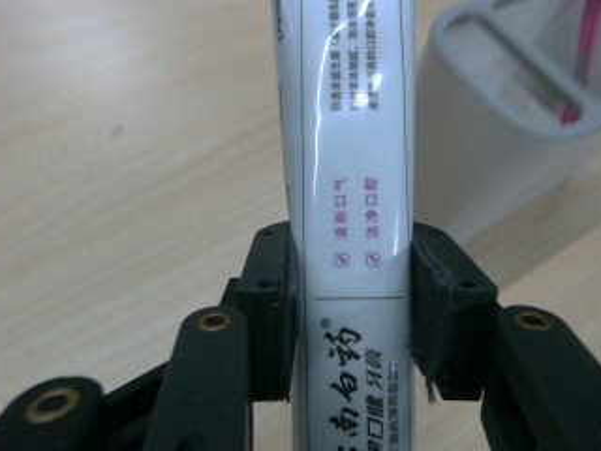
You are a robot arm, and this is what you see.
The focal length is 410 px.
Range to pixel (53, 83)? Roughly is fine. Approximately 29 cm
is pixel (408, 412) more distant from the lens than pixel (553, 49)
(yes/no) No
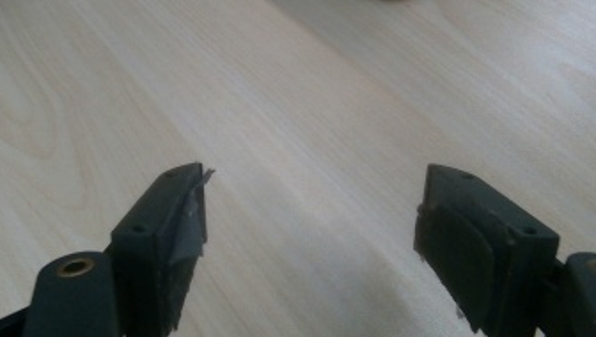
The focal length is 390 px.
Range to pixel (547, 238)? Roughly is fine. Approximately 7 cm
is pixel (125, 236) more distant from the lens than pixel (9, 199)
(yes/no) No
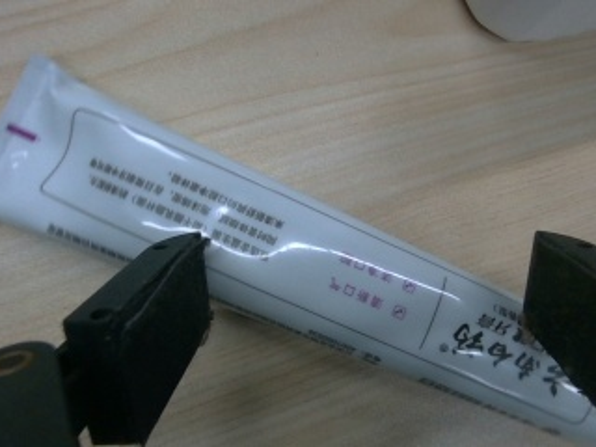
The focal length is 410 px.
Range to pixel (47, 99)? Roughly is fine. Approximately 12 cm
